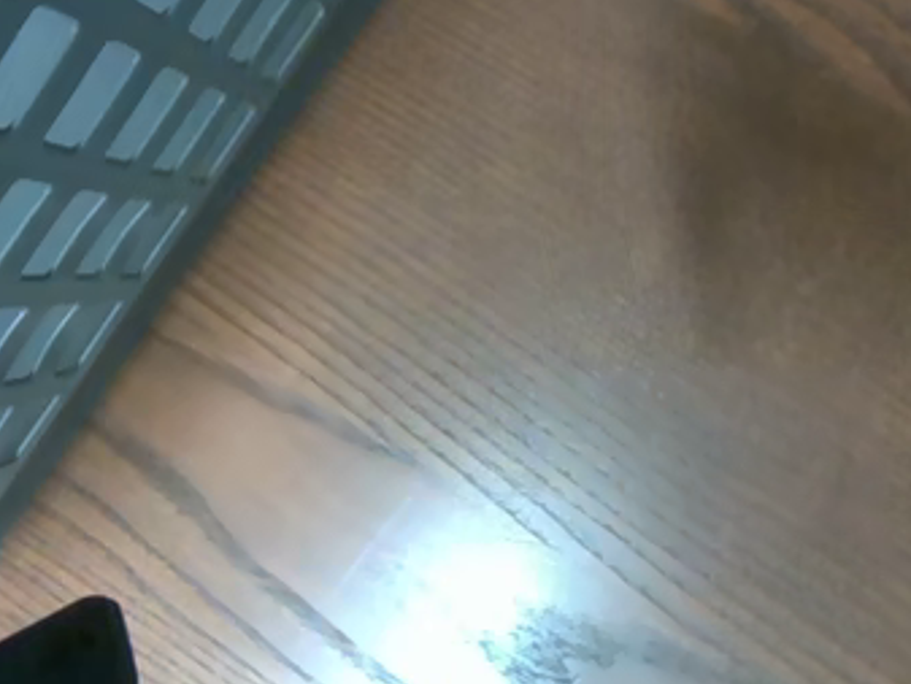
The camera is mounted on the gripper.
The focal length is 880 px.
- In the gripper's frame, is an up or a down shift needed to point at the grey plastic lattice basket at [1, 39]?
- up
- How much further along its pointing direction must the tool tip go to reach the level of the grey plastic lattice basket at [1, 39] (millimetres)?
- 97 mm
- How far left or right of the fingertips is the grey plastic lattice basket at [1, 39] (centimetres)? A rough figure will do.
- 10 cm left
